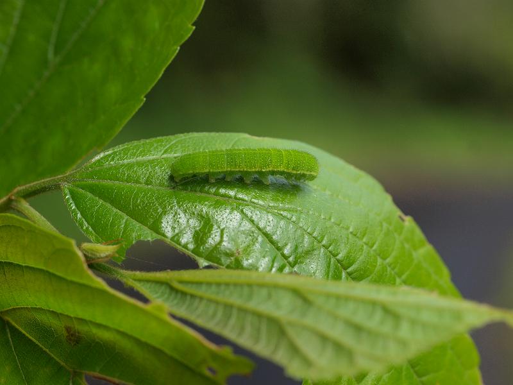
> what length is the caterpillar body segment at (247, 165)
approx. 1.0 inches
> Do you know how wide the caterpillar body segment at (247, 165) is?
approx. 0.2 inches
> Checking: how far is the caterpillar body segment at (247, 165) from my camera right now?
approx. 5.7 inches
